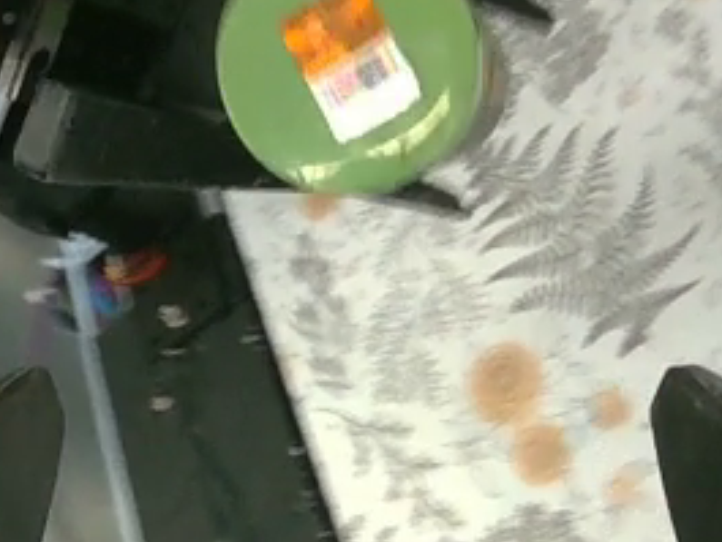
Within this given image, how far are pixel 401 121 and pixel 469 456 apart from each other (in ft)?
1.169

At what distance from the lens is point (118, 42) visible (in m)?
0.263

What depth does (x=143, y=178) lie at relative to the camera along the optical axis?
250 mm

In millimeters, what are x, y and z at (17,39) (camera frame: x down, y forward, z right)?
(-51, 235, -76)

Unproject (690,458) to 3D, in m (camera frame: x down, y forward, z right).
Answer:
(0.024, 0.135, 0.042)

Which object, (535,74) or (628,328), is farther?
(535,74)

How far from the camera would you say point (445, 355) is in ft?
1.815

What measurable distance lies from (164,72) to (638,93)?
0.330 m

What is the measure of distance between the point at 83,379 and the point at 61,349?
3.5cm

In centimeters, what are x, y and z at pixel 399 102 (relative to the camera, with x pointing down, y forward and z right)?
(-3.1, 19.4, 0.7)

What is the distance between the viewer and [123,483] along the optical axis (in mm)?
646

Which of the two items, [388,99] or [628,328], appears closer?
[388,99]

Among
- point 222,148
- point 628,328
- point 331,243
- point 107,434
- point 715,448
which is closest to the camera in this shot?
point 715,448

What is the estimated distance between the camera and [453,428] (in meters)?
0.537

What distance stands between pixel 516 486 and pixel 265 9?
35.6cm

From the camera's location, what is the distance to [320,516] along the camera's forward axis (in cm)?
56.3

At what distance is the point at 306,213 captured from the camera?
642mm

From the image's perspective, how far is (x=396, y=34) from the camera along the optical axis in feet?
0.633

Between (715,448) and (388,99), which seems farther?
(388,99)

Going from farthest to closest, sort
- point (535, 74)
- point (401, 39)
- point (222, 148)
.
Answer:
point (535, 74) → point (222, 148) → point (401, 39)

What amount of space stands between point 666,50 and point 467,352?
0.184 meters

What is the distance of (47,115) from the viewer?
22.8 centimetres

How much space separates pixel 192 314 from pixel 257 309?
0.154 feet
